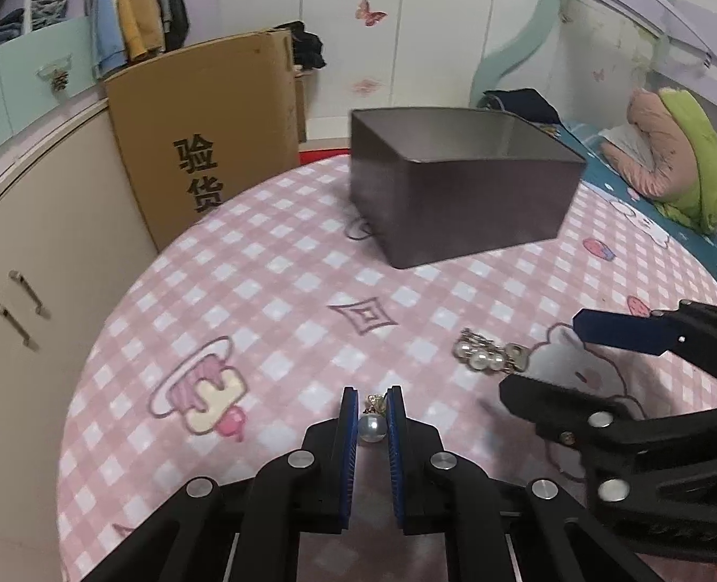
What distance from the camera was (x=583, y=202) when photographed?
0.878 ft

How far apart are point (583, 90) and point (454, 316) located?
191.5 cm

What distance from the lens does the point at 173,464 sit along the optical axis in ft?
0.367

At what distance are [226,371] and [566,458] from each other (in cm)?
16.3

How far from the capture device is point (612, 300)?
0.585 feet

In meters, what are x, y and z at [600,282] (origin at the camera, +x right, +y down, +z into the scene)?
(0.171, -0.009, 0.190)

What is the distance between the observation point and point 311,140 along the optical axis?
1.135m

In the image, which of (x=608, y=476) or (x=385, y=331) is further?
(x=385, y=331)

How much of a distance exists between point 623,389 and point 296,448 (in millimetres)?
173

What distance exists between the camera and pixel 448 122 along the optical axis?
0.749 ft

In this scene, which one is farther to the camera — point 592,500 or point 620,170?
point 620,170

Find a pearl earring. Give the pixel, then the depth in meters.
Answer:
[372,427], 0.121 meters

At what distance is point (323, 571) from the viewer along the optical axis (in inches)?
3.41

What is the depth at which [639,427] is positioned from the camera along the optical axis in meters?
0.063

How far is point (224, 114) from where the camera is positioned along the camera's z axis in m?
0.647

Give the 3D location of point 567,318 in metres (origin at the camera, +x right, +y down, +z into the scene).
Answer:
(0.124, 0.014, 0.168)

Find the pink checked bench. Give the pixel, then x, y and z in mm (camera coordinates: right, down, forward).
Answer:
[277, 288], at (-45, -2, 182)

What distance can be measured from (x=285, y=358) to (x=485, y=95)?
1.519 meters

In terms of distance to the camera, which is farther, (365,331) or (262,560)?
(365,331)
